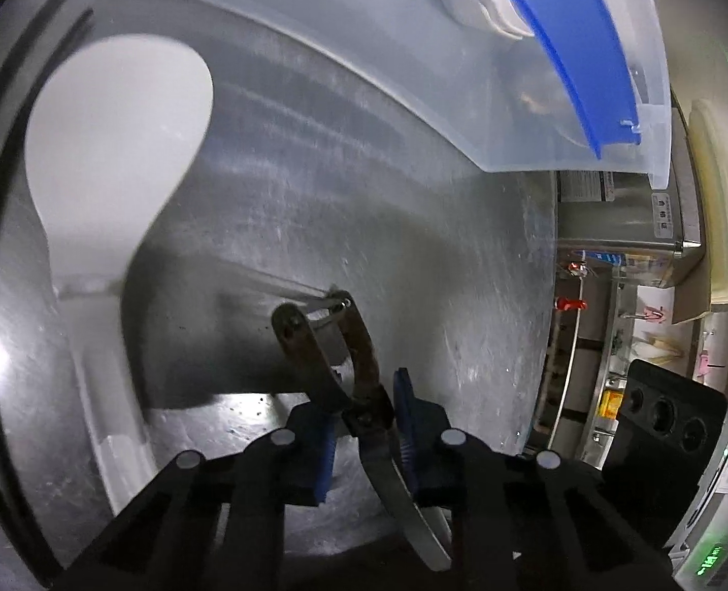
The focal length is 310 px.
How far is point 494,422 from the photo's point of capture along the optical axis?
294mm

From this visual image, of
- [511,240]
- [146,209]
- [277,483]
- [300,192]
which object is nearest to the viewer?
[277,483]

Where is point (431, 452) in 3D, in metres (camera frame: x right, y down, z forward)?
(0.019, 0.043, 0.077)

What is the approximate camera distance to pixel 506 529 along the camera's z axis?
1.75 inches

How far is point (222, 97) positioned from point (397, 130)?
0.108m

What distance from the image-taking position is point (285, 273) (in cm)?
13.6

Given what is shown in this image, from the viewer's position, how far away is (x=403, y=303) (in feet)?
0.608

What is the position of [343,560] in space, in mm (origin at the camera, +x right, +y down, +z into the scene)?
(-15, 191, 166)

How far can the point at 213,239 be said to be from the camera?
114 millimetres

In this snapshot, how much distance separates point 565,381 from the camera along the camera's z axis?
1.782 meters

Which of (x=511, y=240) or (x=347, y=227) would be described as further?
(x=511, y=240)

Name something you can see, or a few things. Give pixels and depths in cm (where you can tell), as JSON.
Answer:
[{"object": "steel tabletop", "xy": [418, 262], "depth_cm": 19.2}, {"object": "rusty steel-bladed peeler", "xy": [339, 374]}]

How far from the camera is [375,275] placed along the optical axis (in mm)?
171

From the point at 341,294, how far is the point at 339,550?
17.7 centimetres

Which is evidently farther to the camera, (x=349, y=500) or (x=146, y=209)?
(x=349, y=500)

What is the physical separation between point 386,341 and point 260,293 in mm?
80

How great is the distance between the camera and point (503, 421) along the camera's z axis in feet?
1.015

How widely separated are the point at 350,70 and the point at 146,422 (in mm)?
206
